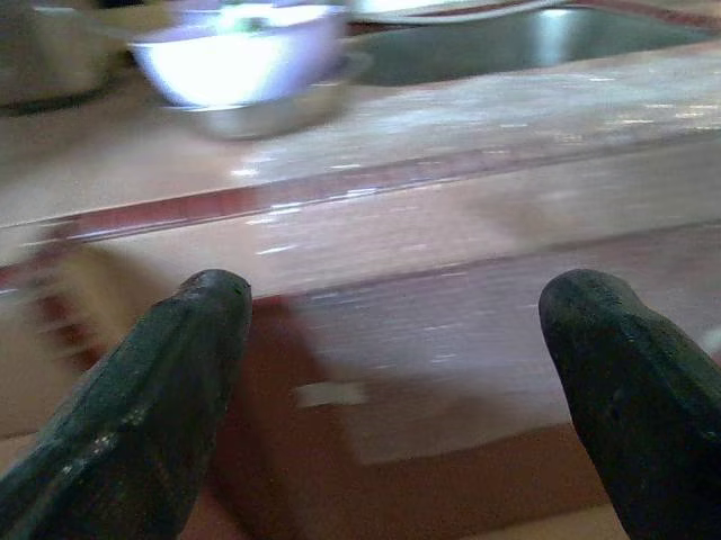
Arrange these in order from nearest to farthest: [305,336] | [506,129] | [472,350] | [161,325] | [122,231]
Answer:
[161,325] < [122,231] < [506,129] < [305,336] < [472,350]

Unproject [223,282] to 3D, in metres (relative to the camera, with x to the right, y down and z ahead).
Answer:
(-0.029, 0.003, 0.093)

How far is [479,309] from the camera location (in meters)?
0.366

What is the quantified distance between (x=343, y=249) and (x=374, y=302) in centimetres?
6.4

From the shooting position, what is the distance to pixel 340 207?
0.896 feet

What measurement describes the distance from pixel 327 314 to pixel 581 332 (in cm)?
26.7

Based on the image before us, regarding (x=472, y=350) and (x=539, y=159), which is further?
(x=472, y=350)

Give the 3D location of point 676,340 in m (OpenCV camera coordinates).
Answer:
(0.048, 0.011, 0.069)

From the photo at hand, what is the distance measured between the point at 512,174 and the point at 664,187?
110 mm

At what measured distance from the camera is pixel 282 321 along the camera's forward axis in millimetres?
341

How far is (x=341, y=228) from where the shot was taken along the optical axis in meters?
0.280

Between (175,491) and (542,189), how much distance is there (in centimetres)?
27.4

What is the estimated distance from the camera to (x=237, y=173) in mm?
292

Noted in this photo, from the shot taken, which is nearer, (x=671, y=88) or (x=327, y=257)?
(x=327, y=257)

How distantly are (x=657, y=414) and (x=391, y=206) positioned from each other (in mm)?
224

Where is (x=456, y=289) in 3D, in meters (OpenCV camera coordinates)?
(0.069, 0.016, 0.338)

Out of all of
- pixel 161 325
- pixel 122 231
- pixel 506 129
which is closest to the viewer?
pixel 161 325

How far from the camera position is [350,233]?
0.282 meters

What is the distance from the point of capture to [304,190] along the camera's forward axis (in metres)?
0.273

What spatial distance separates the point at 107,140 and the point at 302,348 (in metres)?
0.235

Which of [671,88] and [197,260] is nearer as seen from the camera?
[197,260]

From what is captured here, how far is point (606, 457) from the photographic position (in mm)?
74

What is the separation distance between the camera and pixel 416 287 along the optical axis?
1.073ft
